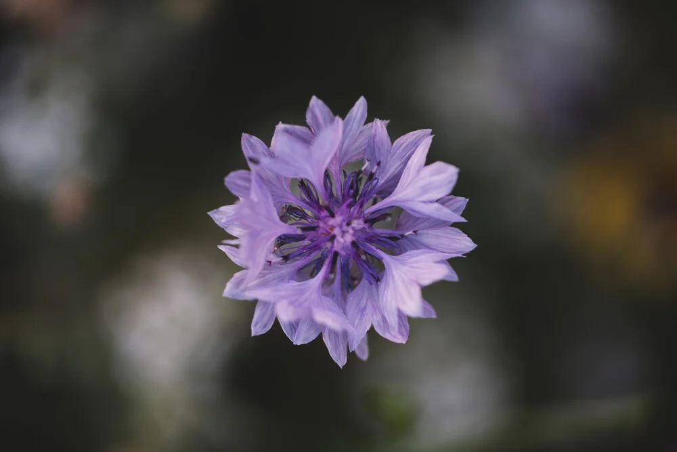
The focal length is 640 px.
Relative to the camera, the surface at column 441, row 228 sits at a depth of 10 centimetres.
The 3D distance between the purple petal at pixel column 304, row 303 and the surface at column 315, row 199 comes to 2 centimetres.
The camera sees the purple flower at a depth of 10 centimetres.
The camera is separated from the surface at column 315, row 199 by 10 centimetres.
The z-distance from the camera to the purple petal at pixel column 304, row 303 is 9 centimetres.
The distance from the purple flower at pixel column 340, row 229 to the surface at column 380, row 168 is 1 centimetre.
